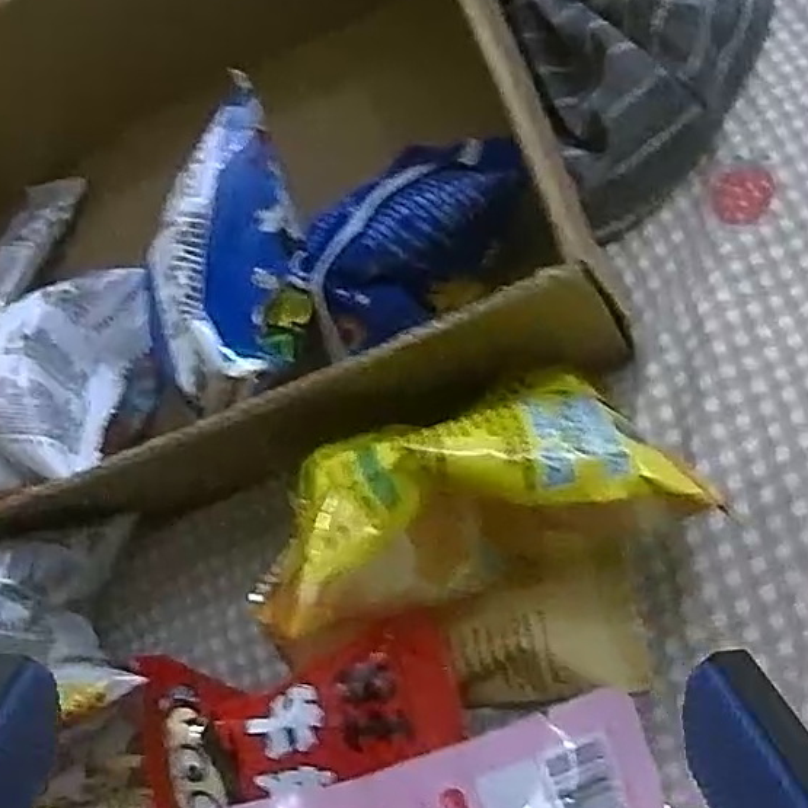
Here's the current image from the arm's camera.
Q1. What is the longest measurement of the yellow bag at pixel (x=402, y=514)? Answer in cm. Number only.
A1. 8.1

Q2. I'd like the distance from the camera to the yellow bag at pixel (x=402, y=514). Answer in cm. Number only.
A2. 18.6

Q3. How far into the scene is the striped grey cloth at pixel (x=636, y=9), counting from the camera? Answer in cm. Number only.
A3. 25.5

